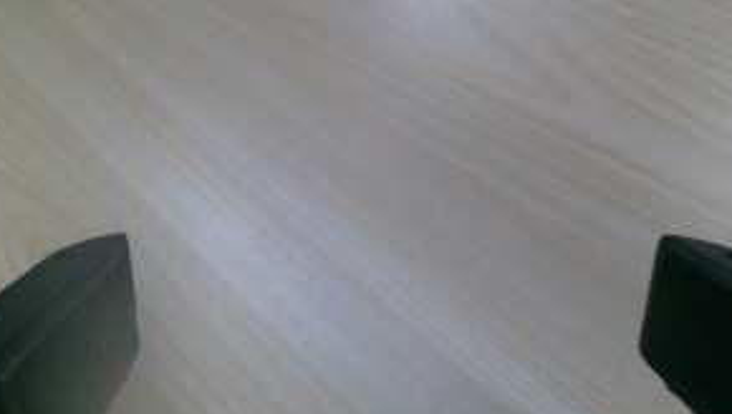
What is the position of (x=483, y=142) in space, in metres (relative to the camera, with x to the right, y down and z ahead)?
(0.039, -0.021, 0.186)

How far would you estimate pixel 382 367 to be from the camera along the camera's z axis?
0.474 ft

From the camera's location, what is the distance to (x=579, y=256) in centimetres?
16.1

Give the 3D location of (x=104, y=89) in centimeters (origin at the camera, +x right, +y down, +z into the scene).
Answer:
(-10.1, -4.5, 20.7)

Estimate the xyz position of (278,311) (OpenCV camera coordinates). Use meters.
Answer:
(-0.025, 0.030, 0.154)

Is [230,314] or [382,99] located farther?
[382,99]

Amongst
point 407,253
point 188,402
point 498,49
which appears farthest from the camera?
point 498,49

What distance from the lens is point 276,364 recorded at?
146mm

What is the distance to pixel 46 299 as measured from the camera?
71mm

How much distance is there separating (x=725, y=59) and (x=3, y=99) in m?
0.270

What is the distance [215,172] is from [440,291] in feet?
0.275

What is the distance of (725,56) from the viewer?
0.673 feet

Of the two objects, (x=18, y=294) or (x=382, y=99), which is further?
(x=382, y=99)

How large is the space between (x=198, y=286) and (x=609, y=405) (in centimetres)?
11.5

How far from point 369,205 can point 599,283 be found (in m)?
0.070

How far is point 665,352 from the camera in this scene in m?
0.093

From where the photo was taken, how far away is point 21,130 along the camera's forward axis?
0.197 metres

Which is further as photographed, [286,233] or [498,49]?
[498,49]

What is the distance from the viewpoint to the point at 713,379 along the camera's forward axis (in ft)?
0.271

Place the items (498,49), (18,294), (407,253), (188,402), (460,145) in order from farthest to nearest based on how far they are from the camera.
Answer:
(498,49) → (460,145) → (407,253) → (188,402) → (18,294)

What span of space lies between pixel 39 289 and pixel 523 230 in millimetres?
131

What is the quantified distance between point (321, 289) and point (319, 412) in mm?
35

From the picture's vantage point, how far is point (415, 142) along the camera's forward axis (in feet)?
0.612
